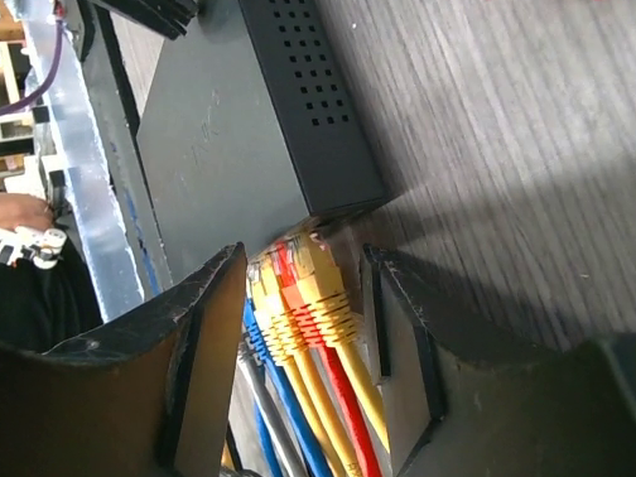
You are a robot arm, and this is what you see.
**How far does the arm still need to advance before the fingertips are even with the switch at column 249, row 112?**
3.0 cm

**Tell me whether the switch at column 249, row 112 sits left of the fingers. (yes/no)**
yes

